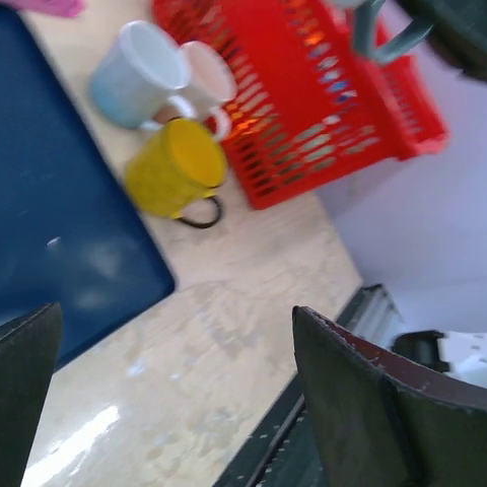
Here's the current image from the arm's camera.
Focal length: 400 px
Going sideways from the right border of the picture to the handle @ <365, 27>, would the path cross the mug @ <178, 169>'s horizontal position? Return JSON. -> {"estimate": "no"}
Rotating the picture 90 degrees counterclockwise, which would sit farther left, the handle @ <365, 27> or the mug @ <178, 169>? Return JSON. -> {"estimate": "the handle"}
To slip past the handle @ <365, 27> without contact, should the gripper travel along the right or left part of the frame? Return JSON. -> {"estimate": "left"}
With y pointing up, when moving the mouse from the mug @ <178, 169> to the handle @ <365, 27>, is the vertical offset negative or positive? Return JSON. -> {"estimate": "positive"}
